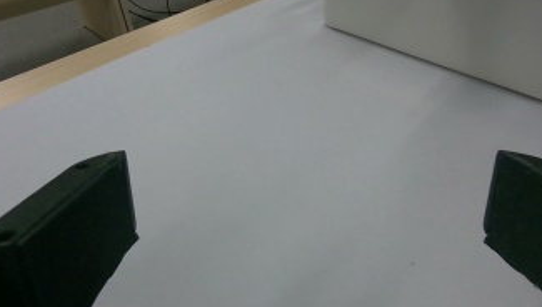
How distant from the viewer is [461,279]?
20.5 centimetres

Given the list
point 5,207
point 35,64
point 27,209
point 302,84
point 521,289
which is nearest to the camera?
point 27,209

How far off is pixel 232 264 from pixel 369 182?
11.2 centimetres

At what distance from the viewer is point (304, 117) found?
0.317m

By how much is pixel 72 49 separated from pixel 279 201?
1958 millimetres

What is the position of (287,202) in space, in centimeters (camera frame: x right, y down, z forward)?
(1.2, 3.3, 24.9)

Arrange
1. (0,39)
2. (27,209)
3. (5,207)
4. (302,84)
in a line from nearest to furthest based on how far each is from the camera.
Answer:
1. (27,209)
2. (5,207)
3. (302,84)
4. (0,39)

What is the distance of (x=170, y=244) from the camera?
0.747 ft

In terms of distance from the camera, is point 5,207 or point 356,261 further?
point 5,207

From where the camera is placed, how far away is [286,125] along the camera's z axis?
30.8 cm

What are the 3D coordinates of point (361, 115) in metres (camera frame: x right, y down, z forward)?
(0.080, -0.033, 0.316)

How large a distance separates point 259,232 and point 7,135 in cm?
23.4

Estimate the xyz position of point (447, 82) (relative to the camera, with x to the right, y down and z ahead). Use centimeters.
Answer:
(17.5, -7.0, 35.0)

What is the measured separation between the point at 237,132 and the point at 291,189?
2.99 inches

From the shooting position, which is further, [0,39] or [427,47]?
[0,39]

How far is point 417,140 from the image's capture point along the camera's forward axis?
0.290 m

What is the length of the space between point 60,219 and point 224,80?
12.26 inches

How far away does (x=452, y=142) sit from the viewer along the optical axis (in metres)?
0.288

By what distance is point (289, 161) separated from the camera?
27.8cm

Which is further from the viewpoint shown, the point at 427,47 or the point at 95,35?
the point at 95,35

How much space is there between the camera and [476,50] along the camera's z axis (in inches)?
12.91

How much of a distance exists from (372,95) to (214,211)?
18.7 cm

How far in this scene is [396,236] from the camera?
0.227 metres
